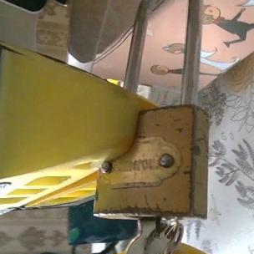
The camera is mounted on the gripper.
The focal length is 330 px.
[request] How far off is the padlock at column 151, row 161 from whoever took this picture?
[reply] Approximately 0.079 metres
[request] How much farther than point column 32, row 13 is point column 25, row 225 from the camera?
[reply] Approximately 0.668 metres
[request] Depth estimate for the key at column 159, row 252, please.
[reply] Approximately 0.081 metres
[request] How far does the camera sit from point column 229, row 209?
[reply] Approximately 0.198 metres
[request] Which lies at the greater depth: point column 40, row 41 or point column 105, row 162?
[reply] Point column 40, row 41
